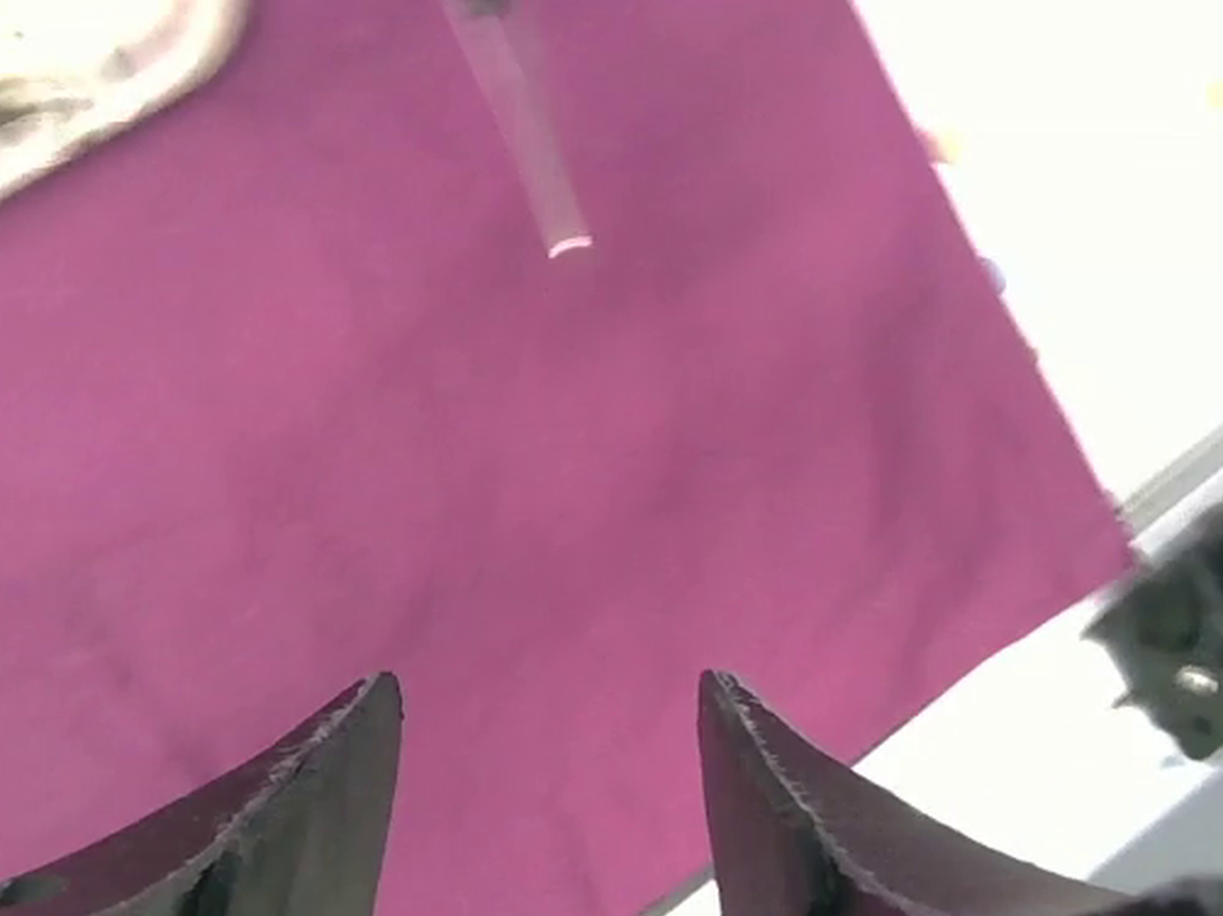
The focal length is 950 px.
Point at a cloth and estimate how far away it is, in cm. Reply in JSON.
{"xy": [249, 422], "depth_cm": 28.1}
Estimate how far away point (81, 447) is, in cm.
27.4
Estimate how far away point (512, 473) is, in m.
0.295
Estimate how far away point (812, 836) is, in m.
0.084
